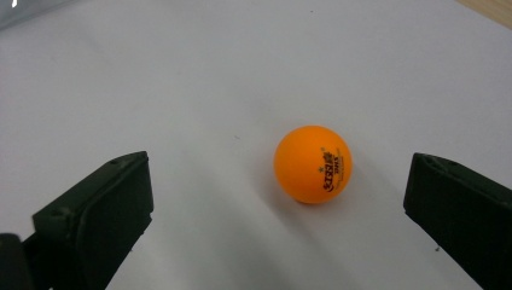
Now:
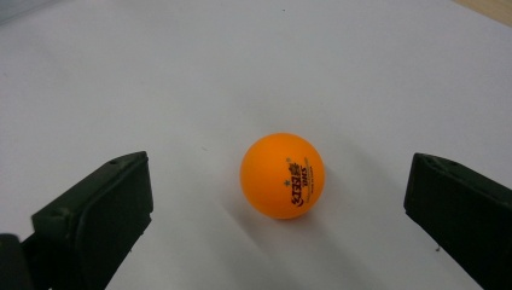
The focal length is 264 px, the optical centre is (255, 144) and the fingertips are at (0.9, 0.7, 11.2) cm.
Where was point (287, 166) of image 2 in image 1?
[321, 154]
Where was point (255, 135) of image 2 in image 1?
[287, 128]
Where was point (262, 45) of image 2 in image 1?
[291, 44]
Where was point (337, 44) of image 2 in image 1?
[360, 45]
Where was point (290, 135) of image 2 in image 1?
[322, 128]
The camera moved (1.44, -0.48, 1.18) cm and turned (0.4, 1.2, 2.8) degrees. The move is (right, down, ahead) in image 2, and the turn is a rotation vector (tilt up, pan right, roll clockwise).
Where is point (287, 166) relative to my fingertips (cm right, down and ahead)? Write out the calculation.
Same point in image 1: (321, 154)
Lens distortion: small
Without the rotation = (321, 154) rotated by (-0.4, -1.2, -2.8) degrees = (316, 153)
Disparity in x = 316 − 287 = 29 px
Pixels from centre = 316 − 255 = 61 px
Depth = (focal length × move right − pixels from centre × move ahead) ÷ disparity = (264 × 1.44 − 61 × 1.18) ÷ 29 = (380.16 − 71.98) ÷ 29 = 308.18 ÷ 29 = 10.6 cm
Right of the camera = (x − centre x) × depth ÷ focal length = (287 − 255) × 10.6 ÷ 264 = 1.3 cm
Down from the camera = (y − centre y) × depth ÷ focal length = (166 − 144) × 10.6 ÷ 264 = 0.9 cm
Offset = (right, down, depth) − fingertips = (1.3, 0.9, 10.6) − (0.9, 0.7, 11.2) = (0.4, 0.2, -0.6) cm
Between the fingers? yes
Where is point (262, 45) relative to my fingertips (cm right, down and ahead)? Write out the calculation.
Same point in image 1: (291, 44)
Lens distortion: small
Without the rotation = (291, 44) rotated by (-0.4, -1.2, -2.8) degrees = (280, 45)
Disparity in x = 280 − 262 = 18 px
Pixels from centre = 280 − 255 = 25 px
Depth = (focal length × move right − pixels from centre × move ahead) ÷ disparity = (264 × 1.44 − 25 × 1.18) ÷ 18 = (380.16 − 29.5) ÷ 18 = 350.66 ÷ 18 = 19.5 cm
Right of the camera = (x − centre x) × depth ÷ focal length = (262 − 255) × 19.5 ÷ 264 = 0.5 cm
Down from the camera = (y − centre y) × depth ÷ focal length = (45 − 144) × 19.5 ÷ 264 = -7.3 cm
Offset = (right, down, depth) − fingertips = (0.5, -7.3, 19.5) − (0.9, 0.7, 11.2) = (-0.4, -8.0, 8.3) cm
Between the fingers? no
